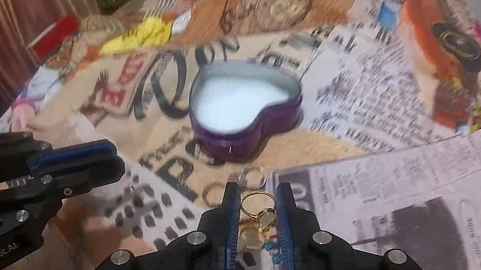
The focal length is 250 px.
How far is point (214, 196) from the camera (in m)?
0.174
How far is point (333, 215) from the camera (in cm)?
15.9
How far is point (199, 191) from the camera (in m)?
0.176
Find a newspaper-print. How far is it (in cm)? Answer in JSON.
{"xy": [446, 202], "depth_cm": 14.9}
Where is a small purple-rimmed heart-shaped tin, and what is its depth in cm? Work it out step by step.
Pixel: (240, 103)
Edge pixels: (189, 108), (300, 115)
Apparent size = √((300 − 189)² + (115 − 108)²) = 111 px
True size ≈ 9.4 cm
Depth = focal length × true size / apparent size = 250 × 9.4 / 111 = 21.2 cm
